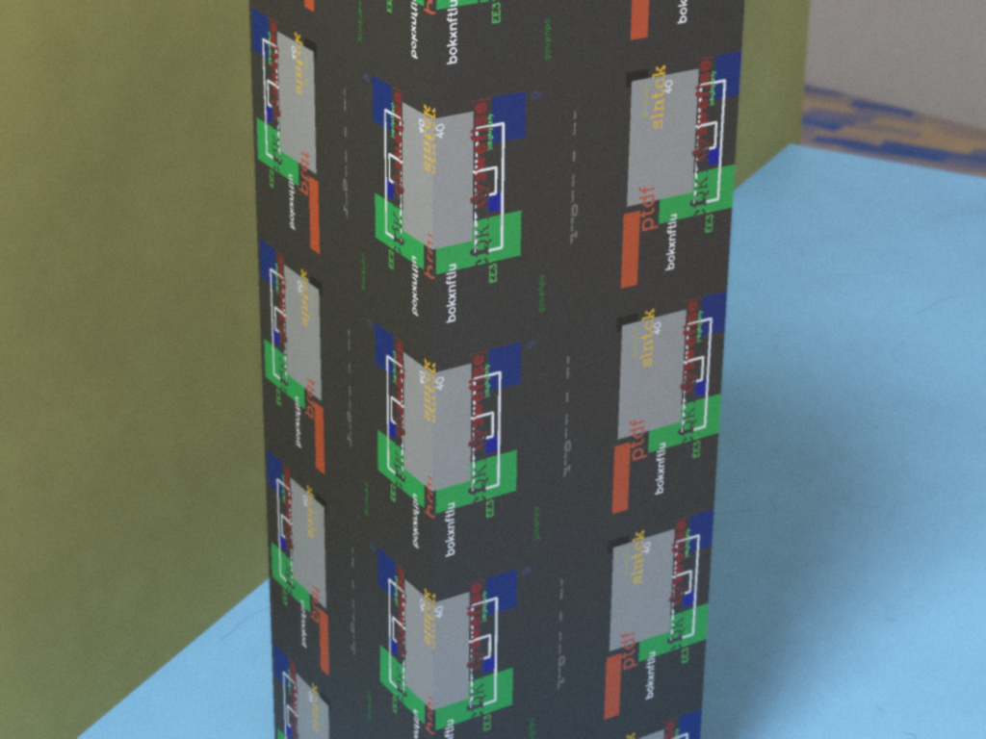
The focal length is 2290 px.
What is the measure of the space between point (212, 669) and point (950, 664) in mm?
187

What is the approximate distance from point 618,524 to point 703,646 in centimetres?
4.4

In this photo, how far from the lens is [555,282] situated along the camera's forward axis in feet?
1.434

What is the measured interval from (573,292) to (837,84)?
3.575 metres

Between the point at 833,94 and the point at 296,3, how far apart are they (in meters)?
3.556

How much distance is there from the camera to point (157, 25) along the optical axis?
0.516m

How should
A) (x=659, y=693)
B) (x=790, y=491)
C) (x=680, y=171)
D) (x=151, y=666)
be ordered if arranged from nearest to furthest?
1. (x=680, y=171)
2. (x=659, y=693)
3. (x=151, y=666)
4. (x=790, y=491)

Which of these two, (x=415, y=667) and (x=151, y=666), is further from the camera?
(x=151, y=666)

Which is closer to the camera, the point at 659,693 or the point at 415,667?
the point at 415,667

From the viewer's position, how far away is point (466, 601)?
45.6cm

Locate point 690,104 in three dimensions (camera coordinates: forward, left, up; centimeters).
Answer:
(43.9, -3.8, 5.1)

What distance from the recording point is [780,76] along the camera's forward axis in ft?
2.974

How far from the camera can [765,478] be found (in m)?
0.671

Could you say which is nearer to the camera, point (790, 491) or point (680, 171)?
point (680, 171)

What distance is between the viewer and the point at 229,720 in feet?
1.822

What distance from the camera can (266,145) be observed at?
1.546 feet

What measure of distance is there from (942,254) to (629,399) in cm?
39.7

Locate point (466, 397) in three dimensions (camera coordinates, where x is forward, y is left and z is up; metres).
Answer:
(0.436, 0.005, -0.005)

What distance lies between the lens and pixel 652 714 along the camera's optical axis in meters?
0.497

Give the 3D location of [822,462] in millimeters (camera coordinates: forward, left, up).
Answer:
(681, -98, -28)

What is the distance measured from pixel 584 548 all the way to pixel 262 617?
15.5cm

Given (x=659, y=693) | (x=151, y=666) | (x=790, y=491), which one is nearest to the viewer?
(x=659, y=693)

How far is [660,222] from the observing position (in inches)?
17.54
